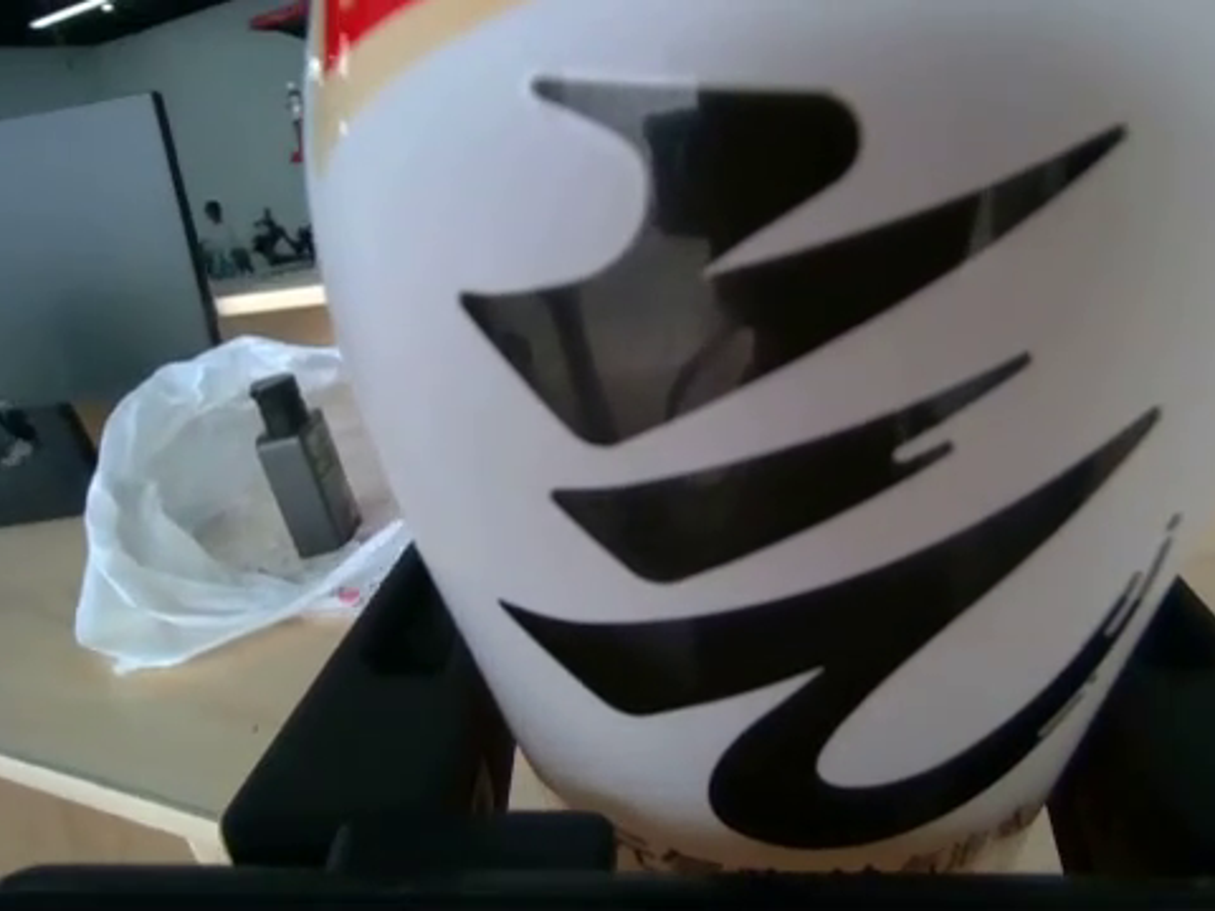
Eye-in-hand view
the dark bottle located at column 294, row 446 span	138 mm
true distance the bag located at column 201, row 578 to the dark bottle located at column 294, row 446	116 mm
